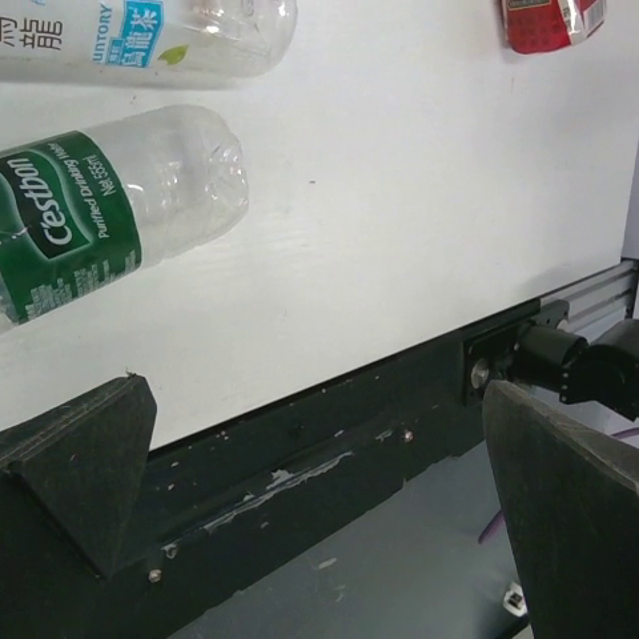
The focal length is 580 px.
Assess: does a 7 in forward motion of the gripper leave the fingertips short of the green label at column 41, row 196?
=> no
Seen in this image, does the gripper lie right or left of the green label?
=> right
